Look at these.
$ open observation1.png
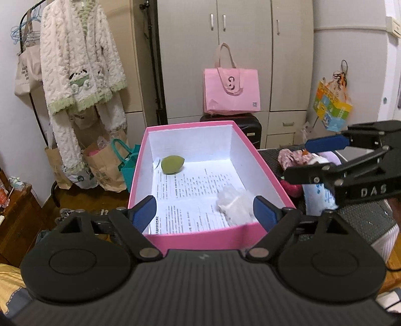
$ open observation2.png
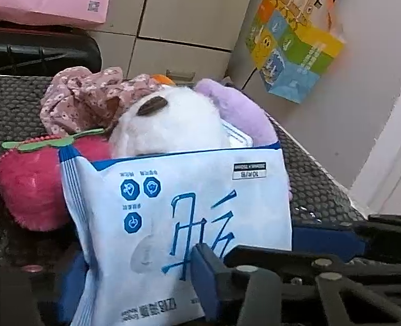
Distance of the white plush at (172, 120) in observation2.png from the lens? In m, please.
0.190 m
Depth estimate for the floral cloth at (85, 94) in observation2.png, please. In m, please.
0.229 m
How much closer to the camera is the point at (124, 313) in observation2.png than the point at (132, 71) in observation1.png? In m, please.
0.924 m
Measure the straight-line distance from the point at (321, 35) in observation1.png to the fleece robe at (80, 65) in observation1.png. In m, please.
1.460 m
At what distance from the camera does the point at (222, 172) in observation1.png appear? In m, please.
0.437 m
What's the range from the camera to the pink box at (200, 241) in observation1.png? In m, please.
0.189 m
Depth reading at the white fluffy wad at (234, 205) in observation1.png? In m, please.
0.306 m
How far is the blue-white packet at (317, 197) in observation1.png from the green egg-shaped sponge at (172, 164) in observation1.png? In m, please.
0.323 m
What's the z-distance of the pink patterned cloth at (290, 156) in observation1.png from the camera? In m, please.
0.415 m
